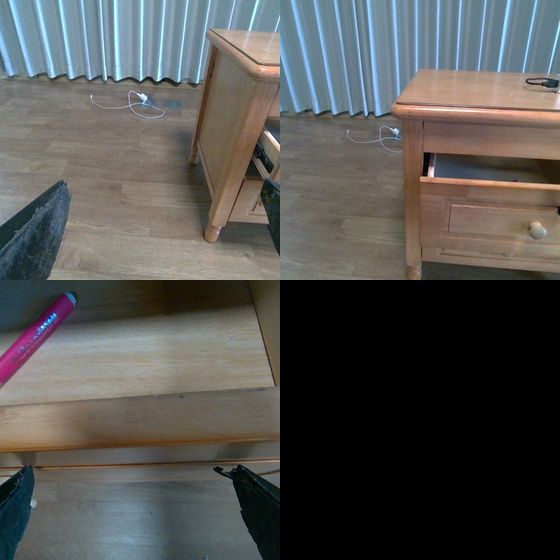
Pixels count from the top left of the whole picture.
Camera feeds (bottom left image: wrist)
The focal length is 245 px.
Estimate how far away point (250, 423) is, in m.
0.072
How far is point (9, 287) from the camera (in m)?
0.227
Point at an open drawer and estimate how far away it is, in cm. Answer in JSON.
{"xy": [96, 426], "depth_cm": 7.2}
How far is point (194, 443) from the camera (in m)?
0.072
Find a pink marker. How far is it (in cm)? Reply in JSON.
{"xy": [20, 351], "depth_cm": 19.5}
